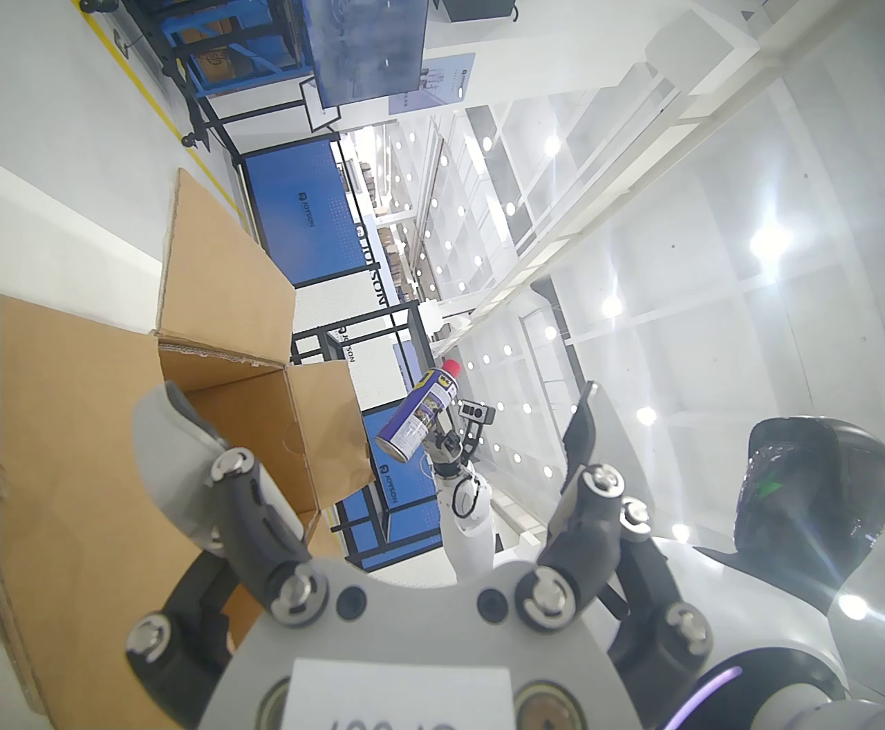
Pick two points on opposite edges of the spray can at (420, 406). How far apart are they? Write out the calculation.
Real size: about 6.0 cm
Endpoints: (406, 396), (436, 418)
Size in the image = sqrt((436 - 406)^2 + (418 - 396)^2) = 37 px
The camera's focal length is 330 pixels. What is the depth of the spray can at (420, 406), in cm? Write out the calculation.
Distance = focal length * real size / size in the image = 330 * 6.0 / 37 = 53.5 cm
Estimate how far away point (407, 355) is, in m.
3.30
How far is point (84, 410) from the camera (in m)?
0.14
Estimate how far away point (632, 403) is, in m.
4.68
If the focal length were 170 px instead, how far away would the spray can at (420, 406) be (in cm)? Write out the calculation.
Distance = focal length * real size / size in the image = 170 * 6.0 / 37 = 27.6 cm
